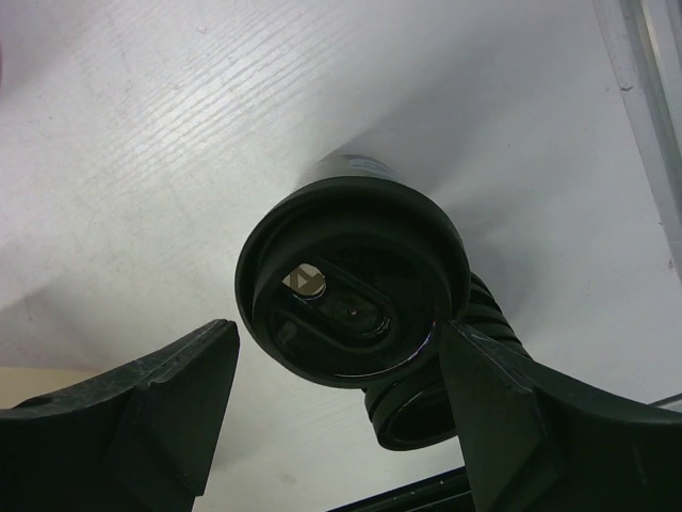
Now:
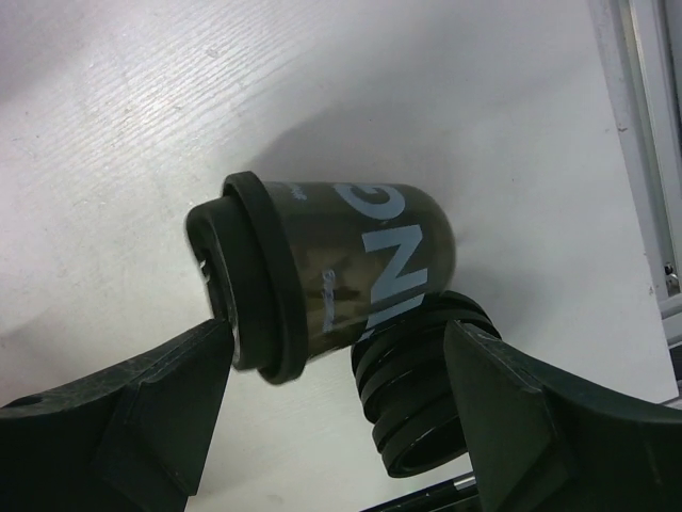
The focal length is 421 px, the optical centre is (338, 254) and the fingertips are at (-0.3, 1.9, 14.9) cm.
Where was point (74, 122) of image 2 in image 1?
[81, 103]
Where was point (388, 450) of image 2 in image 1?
[377, 417]
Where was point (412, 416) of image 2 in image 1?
[400, 381]
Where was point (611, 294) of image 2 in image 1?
[624, 268]
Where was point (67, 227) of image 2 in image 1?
[80, 204]
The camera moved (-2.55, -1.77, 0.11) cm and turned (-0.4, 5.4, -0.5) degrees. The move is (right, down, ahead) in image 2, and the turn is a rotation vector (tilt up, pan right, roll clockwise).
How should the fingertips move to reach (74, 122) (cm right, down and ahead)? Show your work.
In image 1: (81, 103)
Lens distortion: small
With the camera's turn undone = (81, 103) rotated by (0.4, -5.4, 0.5) degrees = (24, 87)
Shift in x = 24 - 74 = -50 px
Pixels from centre = 24 - 338 = -314 px
Depth = (focal length · move right - pixels from centre · move ahead) / shift = (421 · (-2.55) - (-314) · 0.11) / (-50) = (-1073.55 - (-34.54)) / (-50) = -1039.01 / (-50) = 20.8 cm
Right of the camera ≈ -13.3 cm
Down from the camera ≈ -6.6 cm
Offset = (right, down, depth) - fingertips = (-13.3, -6.6, 20.8) - (-0.3, 1.9, 14.9) = (-13.0, -8.5, 5.9) cm
Between the fingers? no
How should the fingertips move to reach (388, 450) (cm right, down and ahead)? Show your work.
In image 1: (377, 417)
Lens distortion: small
With the camera's turn undone = (377, 417) rotated by (0.4, -5.4, 0.5) degrees = (336, 413)
Shift in x = 336 - 388 = -52 px
Pixels from centre = 336 - 338 = -2 px
Depth = (focal length · move right - pixels from centre · move ahead) / shift = (421 · (-2.55) - (-2) · 0.11) / (-52) = (-1073.55 - (-0.22)) / (-52) = -1073.33 / (-52) = 20.6 cm
Right of the camera = (x - centre x) · depth / focal length = (388 - 338) · 20.6 / 421 = 2.4 cm
Down from the camera = (y - centre y) · depth / focal length = (450 - 254) · 20.6 / 421 = 9.6 cm
Offset = (right, down, depth) - fingertips = (2.4, 9.6, 20.6) - (-0.3, 1.9, 14.9) = (2.7, 7.7, 5.7) cm
Between the fingers? no
